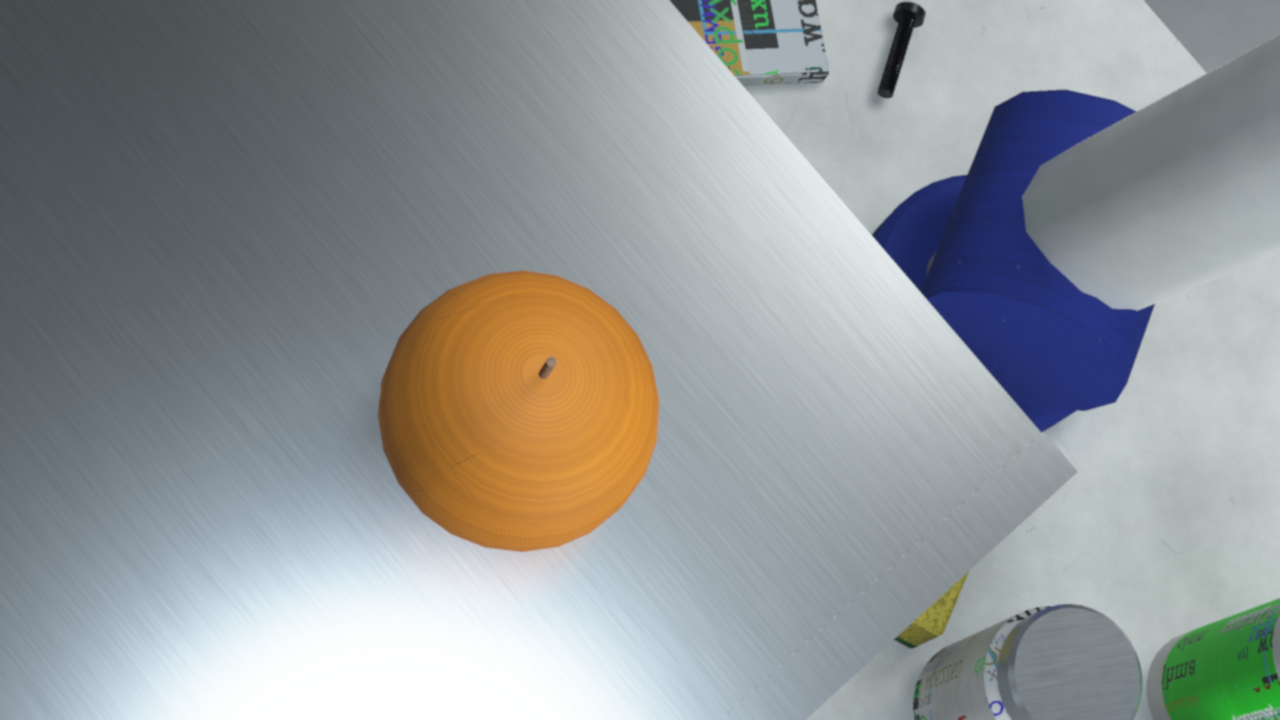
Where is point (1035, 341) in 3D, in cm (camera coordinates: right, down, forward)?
(16.1, -0.8, 85.0)

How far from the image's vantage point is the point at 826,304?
59.5 centimetres

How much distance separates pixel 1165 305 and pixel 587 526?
553 millimetres

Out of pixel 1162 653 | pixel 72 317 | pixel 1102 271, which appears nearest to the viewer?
pixel 72 317

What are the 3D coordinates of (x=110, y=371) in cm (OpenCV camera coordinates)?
(-13.7, 0.3, 54.2)

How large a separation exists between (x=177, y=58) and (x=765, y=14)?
1.506ft

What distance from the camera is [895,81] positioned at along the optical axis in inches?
38.97

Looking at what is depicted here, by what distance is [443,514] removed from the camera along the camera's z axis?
51.2cm

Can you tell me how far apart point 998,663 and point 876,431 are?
268 millimetres

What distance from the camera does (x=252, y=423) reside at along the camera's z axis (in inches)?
21.50

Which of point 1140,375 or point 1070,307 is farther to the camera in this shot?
point 1140,375

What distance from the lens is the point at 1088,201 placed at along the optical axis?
80.0 centimetres

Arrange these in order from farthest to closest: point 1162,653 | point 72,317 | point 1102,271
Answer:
point 1162,653, point 1102,271, point 72,317

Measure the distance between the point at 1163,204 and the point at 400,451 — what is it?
364 millimetres

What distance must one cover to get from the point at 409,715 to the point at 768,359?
14.1cm

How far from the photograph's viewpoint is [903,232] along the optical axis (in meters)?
0.938

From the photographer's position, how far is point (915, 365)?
59.5cm

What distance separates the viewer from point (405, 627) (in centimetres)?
54.0

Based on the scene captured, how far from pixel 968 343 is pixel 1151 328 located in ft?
0.519

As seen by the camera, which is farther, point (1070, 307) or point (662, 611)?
point (1070, 307)

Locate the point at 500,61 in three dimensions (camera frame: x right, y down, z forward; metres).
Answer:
(-0.040, -0.085, 0.593)

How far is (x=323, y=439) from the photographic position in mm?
549

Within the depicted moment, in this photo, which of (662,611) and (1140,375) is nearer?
(662,611)
